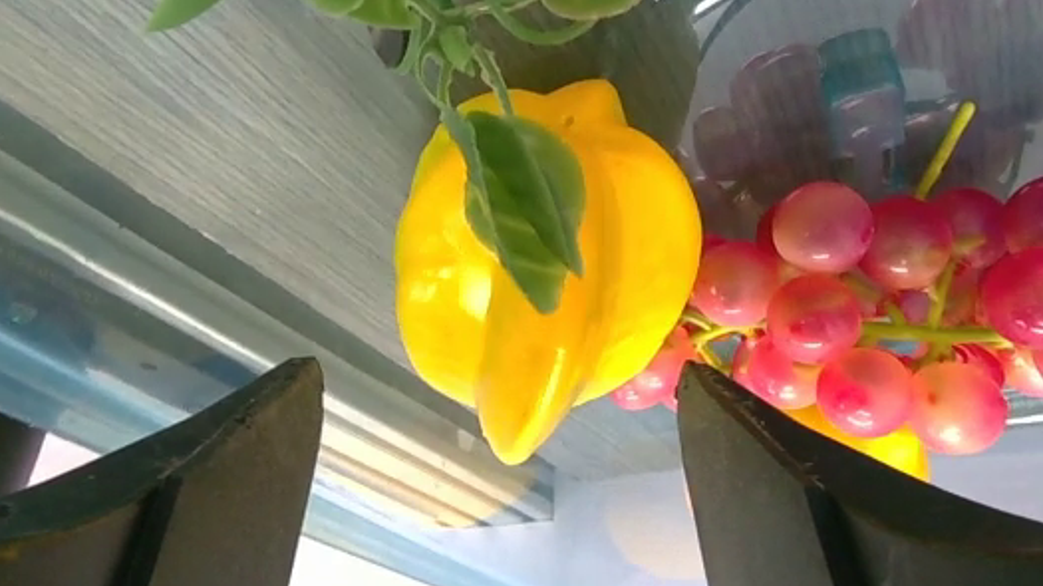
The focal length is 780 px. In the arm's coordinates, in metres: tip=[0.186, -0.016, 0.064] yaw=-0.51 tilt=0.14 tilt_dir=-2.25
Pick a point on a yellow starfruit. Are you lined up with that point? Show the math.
Yellow starfruit: at (638, 259)
Where the gripper would land: (495, 371)
Offset right in the picture: about 0.026 m
Offset up in the picture: about 0.016 m
Picture right, in the arm's axes = (cos(yaw), sin(yaw)) = (cos(-0.51), sin(-0.51)) = (0.873, -0.488)
Picture up, in the arm's axes = (-sin(yaw), cos(yaw)) = (0.488, 0.873)
Move = offset right * picture right + offset up * picture up = 0.026 * (0.873, -0.488) + 0.016 * (0.488, 0.873) = (0.031, 0.001) m
New position = tip + move = (0.186, -0.016) + (0.031, 0.001) = (0.217, -0.015) m
Length of the move = sqrt(0.031^2 + 0.001^2) = 0.031 m
Lined up (within 0.02 m)? 0.031 >= 0.02, so no
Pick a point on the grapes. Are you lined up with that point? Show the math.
Grapes: at (885, 300)
Where the gripper would land: (495, 371)
Offset right in the picture: about 0.079 m
Offset up in the picture: about 0.001 m
Picture right, in the arm's axes = (cos(yaw), sin(yaw)) = (cos(-0.51), sin(-0.51)) = (0.873, -0.488)
Picture up, in the arm's axes = (-sin(yaw), cos(yaw)) = (0.488, 0.873)
Move = offset right * picture right + offset up * picture up = 0.079 * (0.873, -0.488) + 0.001 * (0.488, 0.873) = (0.069, -0.038) m
New position = tip + move = (0.186, -0.016) + (0.069, -0.038) = (0.255, -0.054) m
Length of the move = sqrt(0.069^2 + (-0.038)^2) = 0.079 m
Lined up (within 0.02 m)? 0.079 >= 0.02, so no
